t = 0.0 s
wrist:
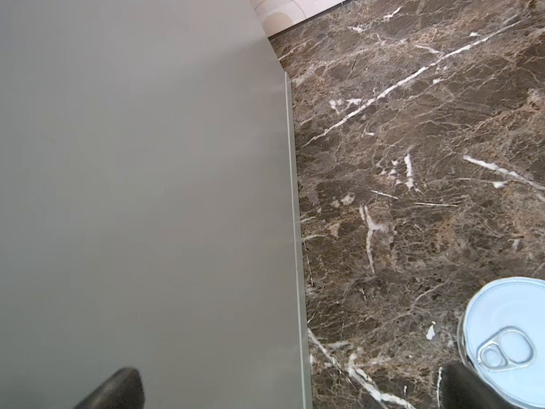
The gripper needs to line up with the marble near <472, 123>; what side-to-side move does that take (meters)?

Right: 0.196 metres

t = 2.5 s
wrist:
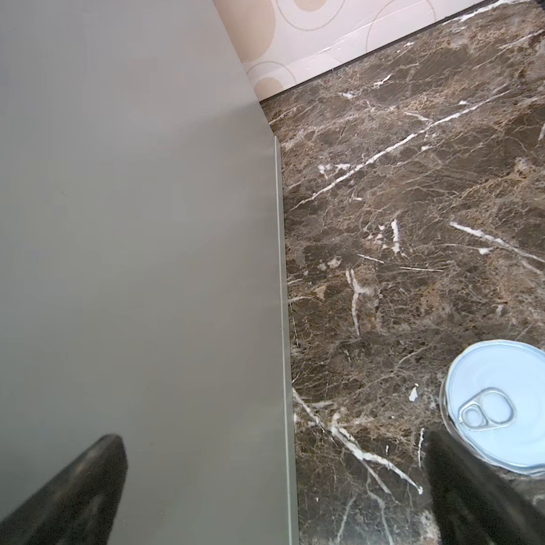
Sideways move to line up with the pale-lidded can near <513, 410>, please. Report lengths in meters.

Right: 0.154 metres

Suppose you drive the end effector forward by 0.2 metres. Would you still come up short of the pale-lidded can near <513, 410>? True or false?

False

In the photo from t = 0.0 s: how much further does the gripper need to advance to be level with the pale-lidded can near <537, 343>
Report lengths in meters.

0.074 metres

